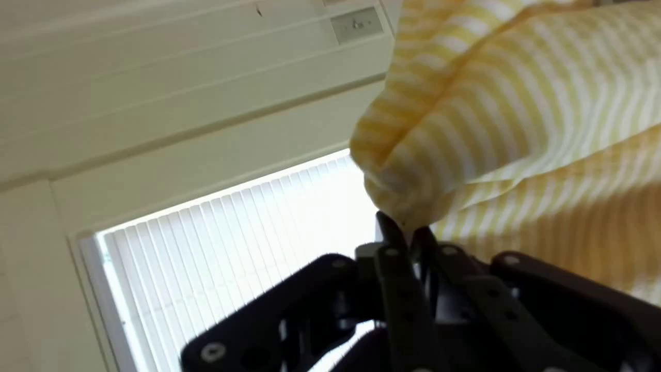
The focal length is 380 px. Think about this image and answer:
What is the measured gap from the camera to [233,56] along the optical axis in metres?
1.116

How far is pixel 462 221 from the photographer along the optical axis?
5.70 inches

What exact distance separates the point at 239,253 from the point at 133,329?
1.075 ft

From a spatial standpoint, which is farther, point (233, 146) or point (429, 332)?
point (233, 146)

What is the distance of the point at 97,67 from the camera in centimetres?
105.0

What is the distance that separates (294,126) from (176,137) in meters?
0.328

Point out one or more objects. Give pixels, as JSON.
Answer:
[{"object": "striped cloth", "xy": [481, 118]}]

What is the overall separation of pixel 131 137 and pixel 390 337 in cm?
113.0

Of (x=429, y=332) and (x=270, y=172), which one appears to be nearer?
(x=429, y=332)

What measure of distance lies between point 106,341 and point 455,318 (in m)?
1.112

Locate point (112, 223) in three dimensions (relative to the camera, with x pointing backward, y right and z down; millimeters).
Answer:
(-1008, -585, 95)

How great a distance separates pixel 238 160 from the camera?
106.1 cm

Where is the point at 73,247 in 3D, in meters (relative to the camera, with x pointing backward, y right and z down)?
(-0.984, -0.674, 0.154)

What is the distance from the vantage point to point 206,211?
3.368ft

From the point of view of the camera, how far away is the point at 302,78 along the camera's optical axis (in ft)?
3.705

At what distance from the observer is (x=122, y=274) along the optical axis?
983 millimetres

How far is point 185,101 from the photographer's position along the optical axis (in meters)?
1.077

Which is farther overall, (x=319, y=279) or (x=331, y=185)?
(x=331, y=185)
